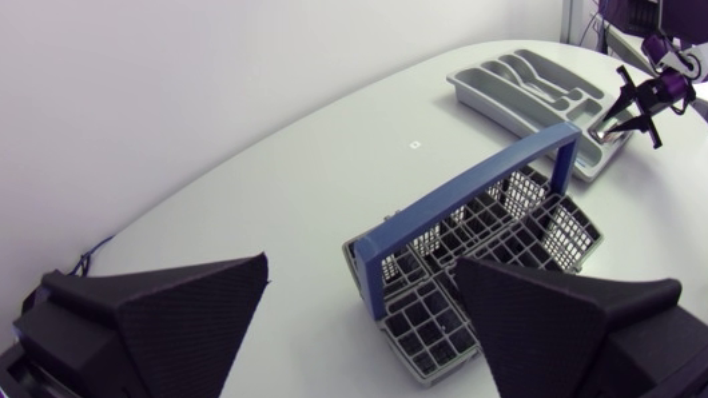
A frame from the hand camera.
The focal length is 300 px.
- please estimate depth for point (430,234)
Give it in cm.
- Roughly 26.9 cm.
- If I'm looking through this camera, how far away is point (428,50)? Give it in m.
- Roughly 0.761 m.
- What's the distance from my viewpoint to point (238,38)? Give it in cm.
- Roughly 50.7 cm.
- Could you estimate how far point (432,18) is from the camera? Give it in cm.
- Roughly 70.0 cm.
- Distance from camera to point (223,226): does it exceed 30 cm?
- Yes.
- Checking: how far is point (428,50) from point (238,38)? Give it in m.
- Roughly 0.518 m.
